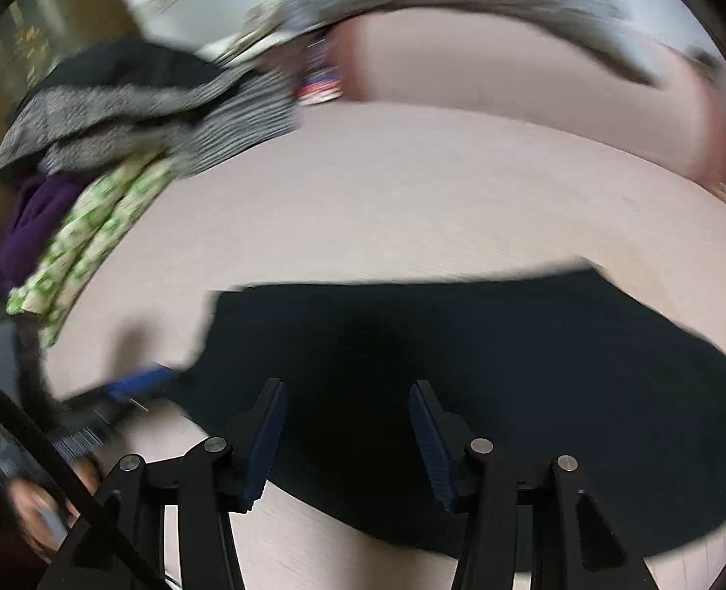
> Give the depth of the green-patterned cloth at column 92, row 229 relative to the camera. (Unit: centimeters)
36.2 cm
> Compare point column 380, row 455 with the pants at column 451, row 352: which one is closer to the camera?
Point column 380, row 455
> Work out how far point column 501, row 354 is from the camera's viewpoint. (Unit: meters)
0.206 m
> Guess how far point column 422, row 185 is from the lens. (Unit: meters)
0.336 m
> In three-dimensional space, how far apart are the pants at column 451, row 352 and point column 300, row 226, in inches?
8.6 in
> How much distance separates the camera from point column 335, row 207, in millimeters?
342 mm
